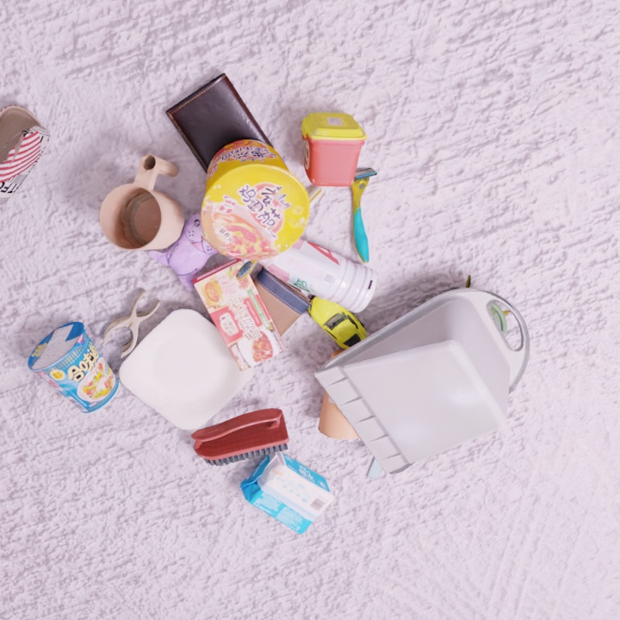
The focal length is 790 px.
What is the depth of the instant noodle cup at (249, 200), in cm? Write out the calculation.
Endpoints: (255, 140), (255, 260)
Actual span: about 15.7 cm
Span in pixels = 260 - 140 = 120 px
Distance from the camera = focal length * actual span / span in pixels = 790 * 15.7 / 120 = 103.4 cm
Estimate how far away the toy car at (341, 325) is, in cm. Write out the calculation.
Endpoints: (314, 296), (358, 342)
Actual span: about 9.3 cm
Span in pixels = sqrt((358 - 314)^2 + (342 - 296)^2) = 64 px
Distance from the camera = focal length * actual span / span in pixels = 790 * 9.3 / 64 = 114.8 cm
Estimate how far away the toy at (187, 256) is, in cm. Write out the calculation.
Endpoints: (150, 256), (199, 214)
Actual span: about 9.0 cm
Span in pixels = sqrt((199 - 150)^2 + (256 - 214)^2) = 65 px
Distance from the camera = focal length * actual span / span in pixels = 790 * 9.0 / 65 = 109.4 cm
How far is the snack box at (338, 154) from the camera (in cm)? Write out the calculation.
Endpoints: (333, 112), (333, 186)
Actual span: about 9.8 cm
Span in pixels = 186 - 112 = 74 px
Distance from the camera = focal length * actual span / span in pixels = 790 * 9.8 / 74 = 104.6 cm
